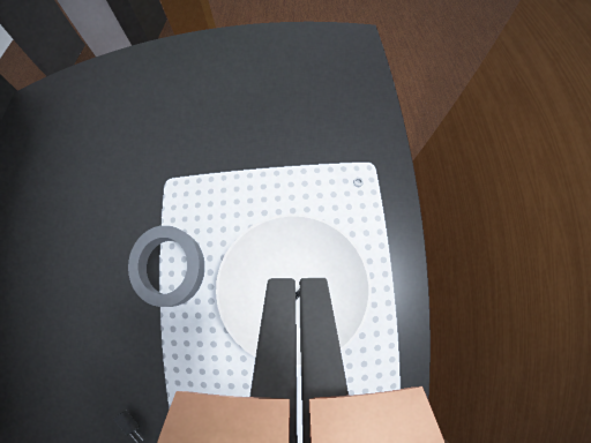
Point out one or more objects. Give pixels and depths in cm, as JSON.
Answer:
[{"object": "bowl", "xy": [294, 258], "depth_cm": 36.3}]

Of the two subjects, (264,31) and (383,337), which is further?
(264,31)

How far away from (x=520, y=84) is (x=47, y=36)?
2894 mm

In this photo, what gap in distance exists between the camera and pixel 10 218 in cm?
39.5

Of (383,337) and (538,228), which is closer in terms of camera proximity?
(383,337)

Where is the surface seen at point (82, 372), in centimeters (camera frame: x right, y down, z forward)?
(-34.3, 24.2, 32.0)

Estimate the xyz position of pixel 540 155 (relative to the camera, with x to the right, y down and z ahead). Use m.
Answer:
(0.505, -0.137, 0.419)

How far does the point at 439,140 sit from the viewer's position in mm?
888

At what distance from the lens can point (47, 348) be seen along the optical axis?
32.7 cm

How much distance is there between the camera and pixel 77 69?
0.50 m

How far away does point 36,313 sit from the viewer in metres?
0.34

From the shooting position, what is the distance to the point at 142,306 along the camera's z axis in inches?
13.86

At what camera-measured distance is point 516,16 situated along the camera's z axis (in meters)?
0.38

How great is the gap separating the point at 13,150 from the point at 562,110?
4.003 feet

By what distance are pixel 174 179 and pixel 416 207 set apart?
36.1 cm

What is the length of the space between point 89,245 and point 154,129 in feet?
0.73

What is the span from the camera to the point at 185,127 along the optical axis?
42.9cm

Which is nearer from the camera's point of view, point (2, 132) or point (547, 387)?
point (547, 387)
